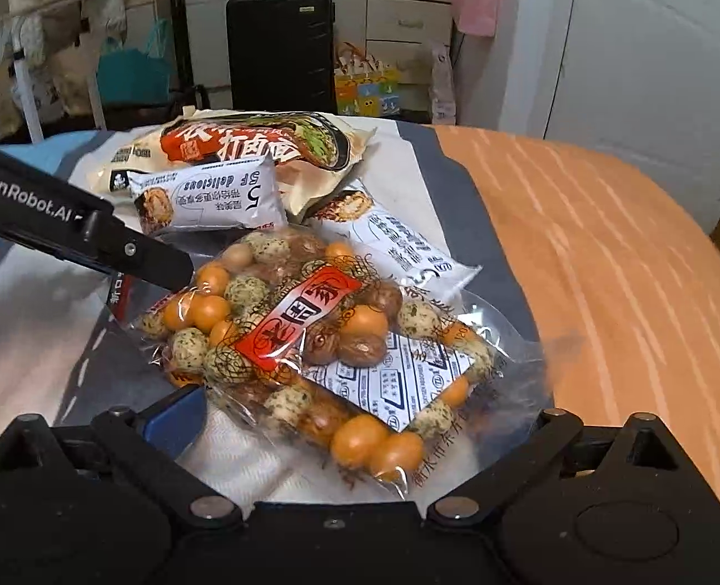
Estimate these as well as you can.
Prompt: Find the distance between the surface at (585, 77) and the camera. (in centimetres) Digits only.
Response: 88.8

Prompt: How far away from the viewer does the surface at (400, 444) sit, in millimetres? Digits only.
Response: 124

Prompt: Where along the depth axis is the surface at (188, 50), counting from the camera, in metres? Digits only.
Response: 1.314

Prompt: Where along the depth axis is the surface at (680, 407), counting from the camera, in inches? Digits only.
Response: 5.7

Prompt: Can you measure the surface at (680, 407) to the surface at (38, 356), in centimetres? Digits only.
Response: 31.0

